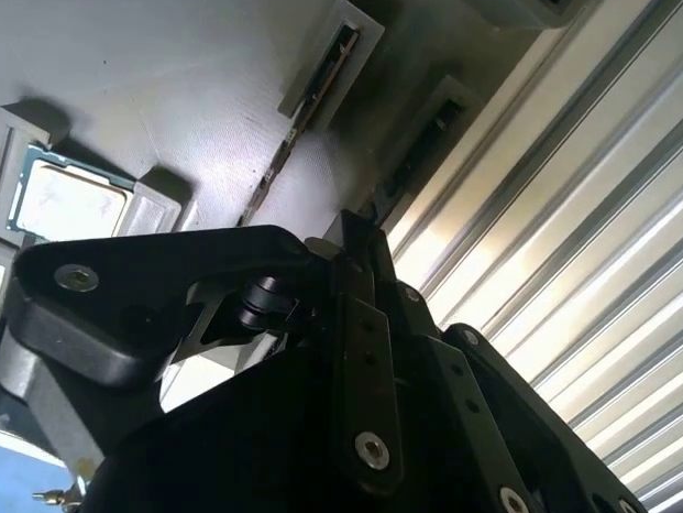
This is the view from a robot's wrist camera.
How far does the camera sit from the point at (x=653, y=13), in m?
Around 0.140 m.
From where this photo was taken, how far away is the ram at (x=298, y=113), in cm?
14.4 cm or so.
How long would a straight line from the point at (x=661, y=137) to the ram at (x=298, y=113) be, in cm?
Around 13.3 cm.
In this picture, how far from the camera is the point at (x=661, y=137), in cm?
15.9 cm from the camera.
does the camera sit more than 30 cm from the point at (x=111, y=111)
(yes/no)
no
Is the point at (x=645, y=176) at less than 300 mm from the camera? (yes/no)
yes
